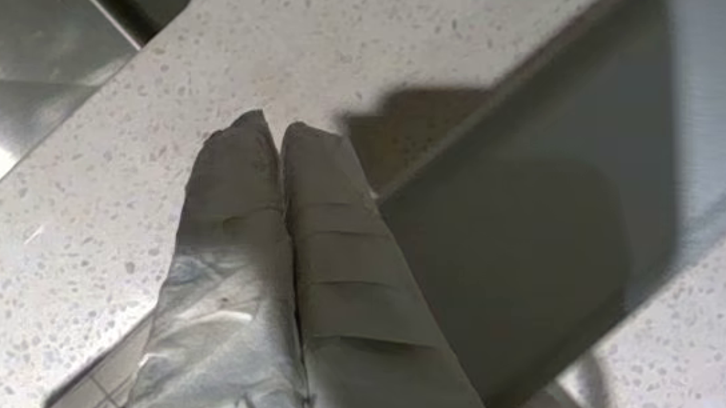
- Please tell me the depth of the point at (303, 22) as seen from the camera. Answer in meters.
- I'd estimate 0.42 meters.
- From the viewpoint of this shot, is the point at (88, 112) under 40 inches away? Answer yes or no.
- yes
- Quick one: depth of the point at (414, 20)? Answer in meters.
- Its depth is about 0.42 meters.
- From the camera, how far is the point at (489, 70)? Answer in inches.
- Depth: 16 inches.
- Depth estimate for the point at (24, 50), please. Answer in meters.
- The depth is 0.60 meters.
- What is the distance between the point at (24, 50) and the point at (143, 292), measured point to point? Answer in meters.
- The distance is about 0.28 meters.
